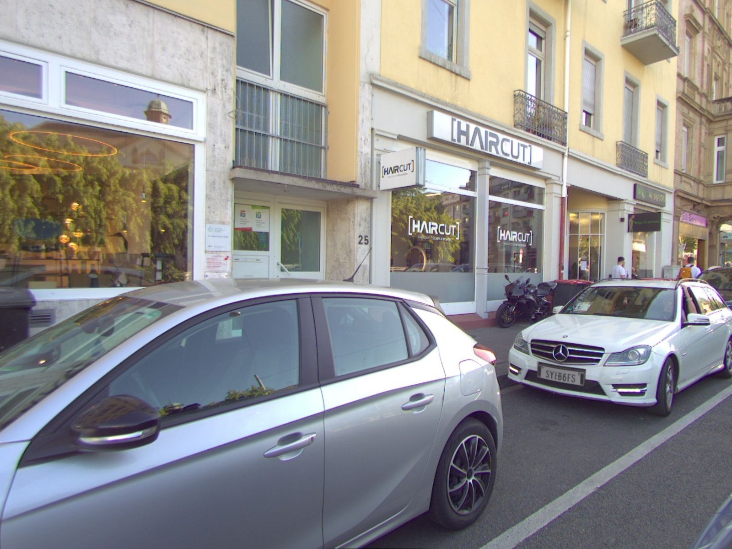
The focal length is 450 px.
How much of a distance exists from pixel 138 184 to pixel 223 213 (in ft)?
12.6

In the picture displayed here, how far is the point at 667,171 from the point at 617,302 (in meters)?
13.5

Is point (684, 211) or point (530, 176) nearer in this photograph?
point (530, 176)

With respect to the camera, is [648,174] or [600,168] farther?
[648,174]

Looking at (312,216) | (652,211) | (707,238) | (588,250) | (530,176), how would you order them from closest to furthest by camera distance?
(312,216) → (530,176) → (652,211) → (588,250) → (707,238)

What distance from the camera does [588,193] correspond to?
593 inches

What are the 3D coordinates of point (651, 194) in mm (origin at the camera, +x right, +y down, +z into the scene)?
(10083, -2738, 15702)

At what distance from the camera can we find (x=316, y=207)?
822 centimetres

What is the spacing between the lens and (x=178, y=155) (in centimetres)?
721

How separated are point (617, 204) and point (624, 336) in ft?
39.7

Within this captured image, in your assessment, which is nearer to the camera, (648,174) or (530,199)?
(530,199)

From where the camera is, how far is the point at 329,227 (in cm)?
832

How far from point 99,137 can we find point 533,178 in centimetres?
950

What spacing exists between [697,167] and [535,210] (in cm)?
1270

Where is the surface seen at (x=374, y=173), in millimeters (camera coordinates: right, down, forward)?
(158, -1719, 7970)

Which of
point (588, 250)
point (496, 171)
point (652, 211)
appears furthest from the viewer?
point (588, 250)

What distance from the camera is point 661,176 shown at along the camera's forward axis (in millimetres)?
16636

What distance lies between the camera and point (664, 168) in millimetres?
16759

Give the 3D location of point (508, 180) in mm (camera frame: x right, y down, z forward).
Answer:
(4001, -2535, 12608)

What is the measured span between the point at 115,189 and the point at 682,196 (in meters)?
20.1

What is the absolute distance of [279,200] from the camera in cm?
773

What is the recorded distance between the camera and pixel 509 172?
10845 millimetres

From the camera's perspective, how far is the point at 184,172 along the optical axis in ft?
22.6
